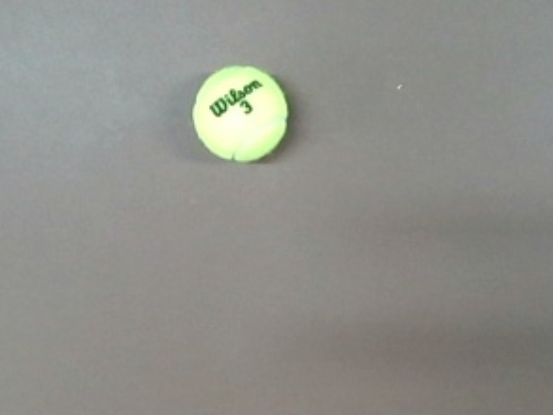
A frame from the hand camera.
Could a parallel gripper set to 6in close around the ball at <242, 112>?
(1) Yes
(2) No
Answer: 1
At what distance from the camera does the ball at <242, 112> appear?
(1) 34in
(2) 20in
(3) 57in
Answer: 2
